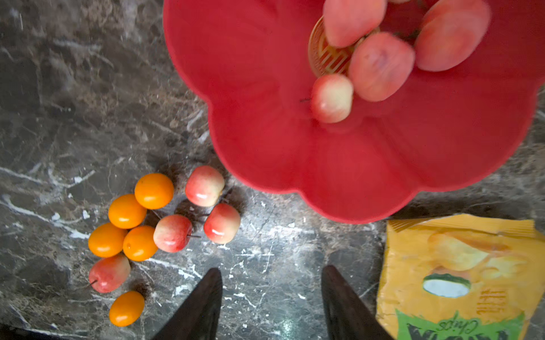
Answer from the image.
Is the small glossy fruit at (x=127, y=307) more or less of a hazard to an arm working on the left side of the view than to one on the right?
more
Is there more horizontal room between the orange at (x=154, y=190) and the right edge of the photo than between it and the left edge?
yes
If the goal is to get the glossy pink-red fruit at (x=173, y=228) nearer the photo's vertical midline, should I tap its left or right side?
left
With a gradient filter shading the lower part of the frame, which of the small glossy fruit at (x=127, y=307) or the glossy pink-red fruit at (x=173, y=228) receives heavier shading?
the small glossy fruit
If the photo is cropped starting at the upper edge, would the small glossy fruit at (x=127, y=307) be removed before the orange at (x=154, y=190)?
no
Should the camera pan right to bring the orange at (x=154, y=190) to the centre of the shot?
no
